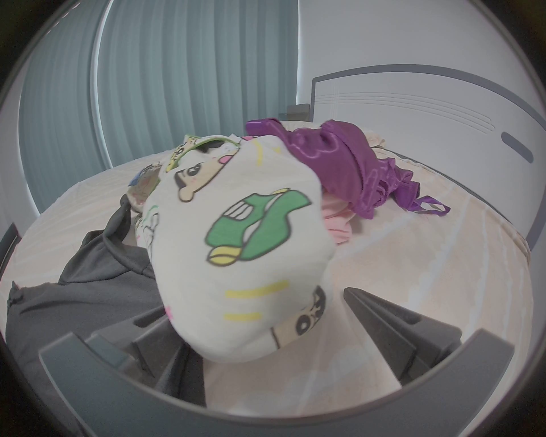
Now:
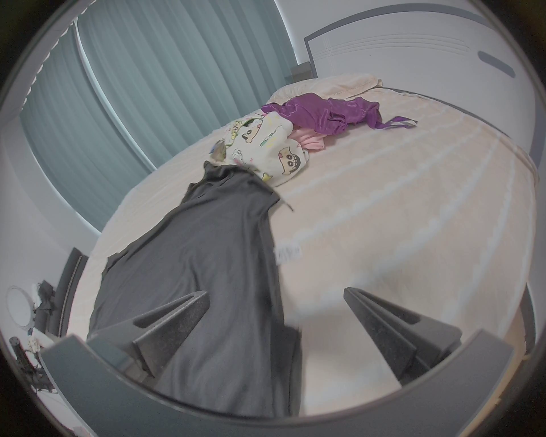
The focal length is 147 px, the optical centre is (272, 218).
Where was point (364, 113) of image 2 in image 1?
[398, 183]
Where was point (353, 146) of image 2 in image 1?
[395, 246]
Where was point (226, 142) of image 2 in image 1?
[160, 174]
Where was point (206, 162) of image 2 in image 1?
[124, 198]
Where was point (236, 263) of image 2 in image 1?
out of view
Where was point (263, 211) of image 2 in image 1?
out of view
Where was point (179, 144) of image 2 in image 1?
[145, 149]
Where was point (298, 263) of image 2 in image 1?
out of view
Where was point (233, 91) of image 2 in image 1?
[222, 112]
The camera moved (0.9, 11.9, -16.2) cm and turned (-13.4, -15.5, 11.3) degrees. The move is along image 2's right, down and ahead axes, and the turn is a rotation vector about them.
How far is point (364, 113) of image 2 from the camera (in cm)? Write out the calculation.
In image 1: (398, 183)
Lens distortion: too large to triangulate
Depth by eye ≈ 27.6 cm
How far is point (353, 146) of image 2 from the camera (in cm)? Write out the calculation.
In image 1: (395, 246)
Lens distortion: too large to triangulate
Depth by eye ≈ 25.7 cm
